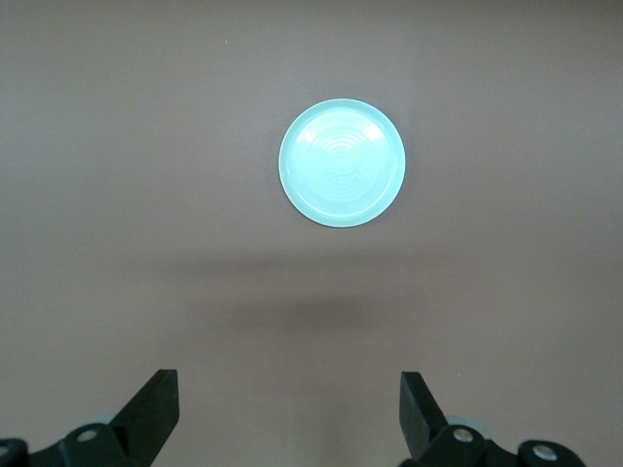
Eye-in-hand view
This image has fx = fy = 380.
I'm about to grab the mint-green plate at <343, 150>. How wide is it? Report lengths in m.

0.187

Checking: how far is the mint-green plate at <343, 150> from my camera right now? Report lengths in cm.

56.1

